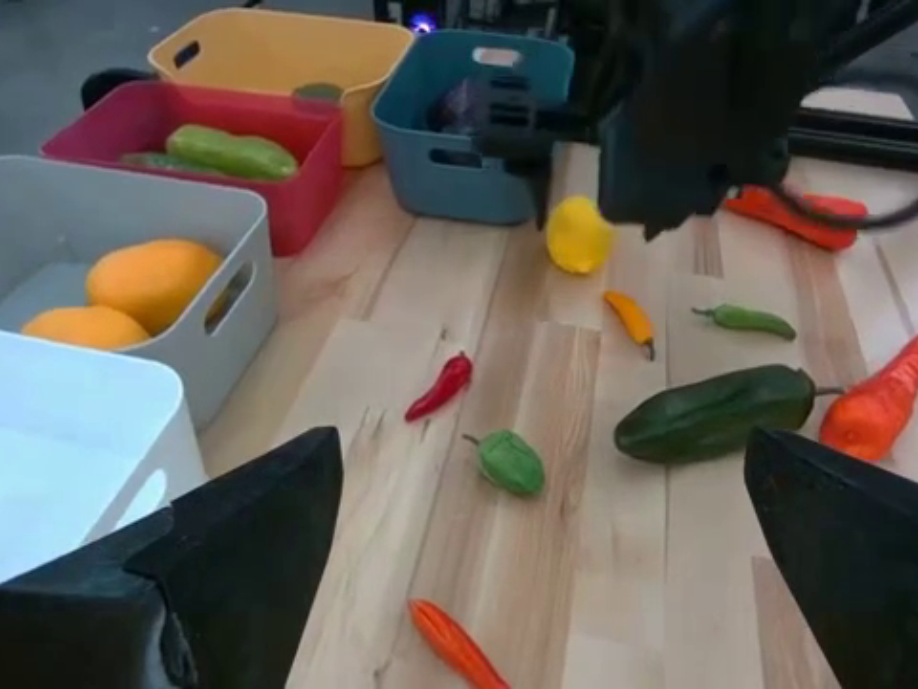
> Would the robot find the small green pepper narrow enough for its fingers, which open to 2 inches?
yes
> Which way does the small green pepper have to go in the picture to reach the lemon? Up or down?
up
> When the lemon is moved to the red chili, is the motion up or down in the image?
down
> In this wrist-camera shot, is the carrot to the right or the left of the lemon?
right
